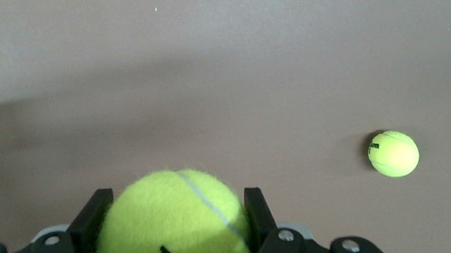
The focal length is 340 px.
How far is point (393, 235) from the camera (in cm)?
56.6
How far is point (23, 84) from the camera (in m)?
0.525
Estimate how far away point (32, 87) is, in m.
0.526
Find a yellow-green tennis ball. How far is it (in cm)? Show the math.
Location: (393, 151)
Edge pixels: (393, 131), (393, 176)
Size in pixels = 176 − 131 = 45 px
Physical size ≈ 6.7 cm
Depth = focal length × physical size ÷ size in pixels = 340 × 6.7 ÷ 45 = 50.6 cm
